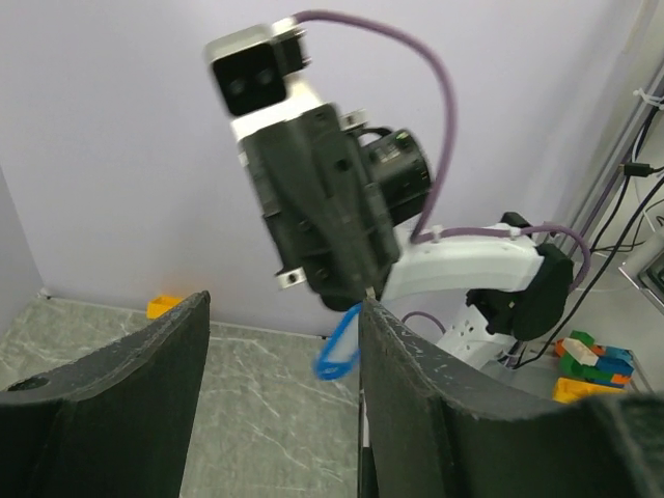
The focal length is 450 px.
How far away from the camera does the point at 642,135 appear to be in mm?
645

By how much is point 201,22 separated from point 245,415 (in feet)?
2.061

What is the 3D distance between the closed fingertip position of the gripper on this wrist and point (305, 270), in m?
0.113

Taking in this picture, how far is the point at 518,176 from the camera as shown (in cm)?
76.8

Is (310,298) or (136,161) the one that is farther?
(310,298)

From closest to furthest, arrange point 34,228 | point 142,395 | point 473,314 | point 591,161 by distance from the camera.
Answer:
point 142,395 → point 473,314 → point 591,161 → point 34,228

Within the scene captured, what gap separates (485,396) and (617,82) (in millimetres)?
782

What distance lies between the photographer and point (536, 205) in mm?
798

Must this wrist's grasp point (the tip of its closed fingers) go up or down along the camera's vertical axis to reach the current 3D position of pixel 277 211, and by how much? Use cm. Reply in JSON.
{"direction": "up", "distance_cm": 4.0}

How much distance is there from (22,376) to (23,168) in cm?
37.7

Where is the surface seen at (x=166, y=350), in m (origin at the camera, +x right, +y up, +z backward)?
(-0.037, -0.023, -0.098)

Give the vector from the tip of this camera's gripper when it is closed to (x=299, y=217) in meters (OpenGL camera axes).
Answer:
(-0.002, 0.036, -0.101)

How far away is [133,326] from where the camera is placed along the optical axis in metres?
0.889

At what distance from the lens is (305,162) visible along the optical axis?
246 millimetres

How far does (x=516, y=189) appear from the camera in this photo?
30.73 inches

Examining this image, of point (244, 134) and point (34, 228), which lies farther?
point (34, 228)

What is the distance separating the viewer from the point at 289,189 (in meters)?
0.241

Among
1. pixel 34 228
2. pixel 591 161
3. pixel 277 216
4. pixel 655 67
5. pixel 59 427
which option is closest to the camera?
pixel 59 427

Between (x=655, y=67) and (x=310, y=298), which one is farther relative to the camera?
(x=310, y=298)

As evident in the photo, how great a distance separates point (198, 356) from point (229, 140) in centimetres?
64.9

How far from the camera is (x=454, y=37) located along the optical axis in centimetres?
65.0

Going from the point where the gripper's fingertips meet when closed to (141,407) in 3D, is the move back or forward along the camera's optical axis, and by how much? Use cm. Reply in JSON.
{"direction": "back", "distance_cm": 6.5}

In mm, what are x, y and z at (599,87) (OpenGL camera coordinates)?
(397, 241, -692)

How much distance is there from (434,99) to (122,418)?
2.301 feet

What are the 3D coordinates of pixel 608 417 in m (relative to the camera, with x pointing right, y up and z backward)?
(0.021, -0.013, -0.035)

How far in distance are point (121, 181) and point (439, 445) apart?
32.90 inches

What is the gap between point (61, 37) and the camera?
2.117ft
